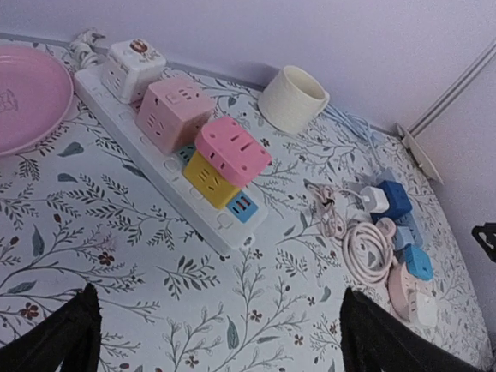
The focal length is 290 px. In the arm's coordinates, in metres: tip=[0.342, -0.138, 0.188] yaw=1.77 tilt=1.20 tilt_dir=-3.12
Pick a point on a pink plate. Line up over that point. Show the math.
Pink plate: at (9, 93)
Where the gripper would land: (133, 342)
Error right in the image ≈ -0.219 m
Error up in the image ≈ 0.244 m
Image right, in the arm's axes = (cos(yaw), sin(yaw)) = (cos(1.77), sin(1.77)) = (-0.198, 0.980)
Image up, in the arm's axes = (-sin(yaw), cos(yaw)) = (-0.980, -0.198)
Move = error right * image right + error up * image up = -0.219 * (-0.198, 0.980) + 0.244 * (-0.980, -0.198) = (-0.196, -0.263) m
Goal = tip + move = (0.342, -0.138) + (-0.196, -0.263) = (0.146, -0.401) m
Length of the move = sqrt((-0.196)^2 + (-0.263)^2) = 0.328 m
Lined up to begin with (within 0.02 m)? 0.328 >= 0.02, so no
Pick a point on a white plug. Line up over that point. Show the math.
White plug: at (373, 196)
Where the gripper would land: (133, 342)
Error right in the image ≈ 0.339 m
Error up in the image ≈ 0.221 m
Image right, in the arm's axes = (cos(yaw), sin(yaw)) = (cos(1.77), sin(1.77)) = (-0.198, 0.980)
Image up, in the arm's axes = (-sin(yaw), cos(yaw)) = (-0.980, -0.198)
Move = error right * image right + error up * image up = 0.339 * (-0.198, 0.980) + 0.221 * (-0.980, -0.198) = (-0.284, 0.288) m
Goal = tip + move = (0.342, -0.138) + (-0.284, 0.288) = (0.058, 0.150) m
Length of the move = sqrt((-0.284)^2 + 0.288^2) = 0.404 m
Lined up to begin with (within 0.02 m)? 0.404 >= 0.02, so no
